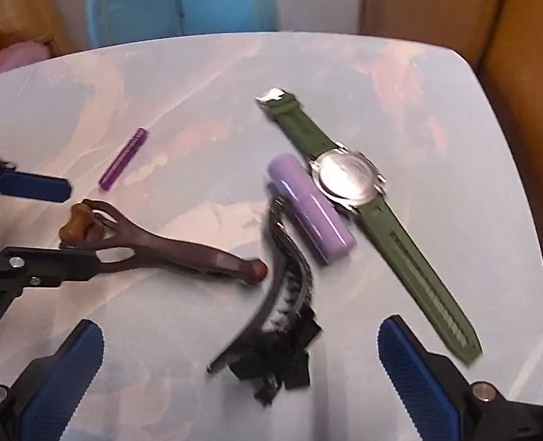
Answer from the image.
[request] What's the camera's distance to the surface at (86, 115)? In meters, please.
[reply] Around 0.293 meters.
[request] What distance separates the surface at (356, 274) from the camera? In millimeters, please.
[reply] Around 200 millimeters.
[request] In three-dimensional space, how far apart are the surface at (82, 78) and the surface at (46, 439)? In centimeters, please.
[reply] Around 38.3 centimeters.
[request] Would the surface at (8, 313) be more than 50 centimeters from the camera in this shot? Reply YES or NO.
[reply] NO.
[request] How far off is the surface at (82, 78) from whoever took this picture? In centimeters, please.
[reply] Around 32.9 centimeters.
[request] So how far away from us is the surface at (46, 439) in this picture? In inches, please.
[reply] Around 2.4 inches.
